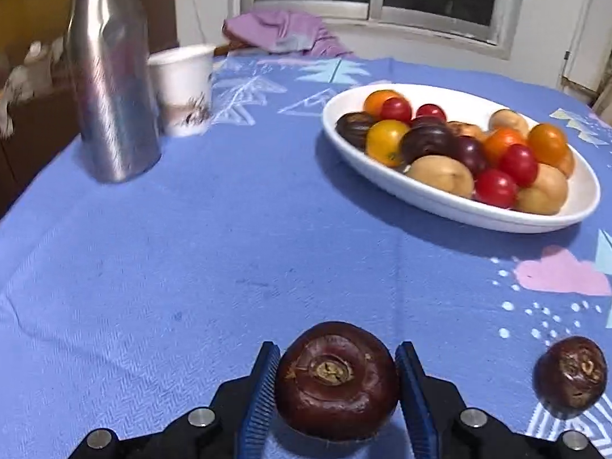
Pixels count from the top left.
Question: Jaw opening for the large dark fruit near x=336, y=379 (mm)?
Answer: 40mm, roughly.

Question: Find the distance between the purple cloth near x=279, y=32 and the paper cup near x=182, y=72. Report lengths in mm.
Answer: Approximately 868mm.

Question: how far is it the white plate near x=465, y=108 to the large dark fruit near x=336, y=379
Report lengths in mm.
Answer: Close to 364mm.

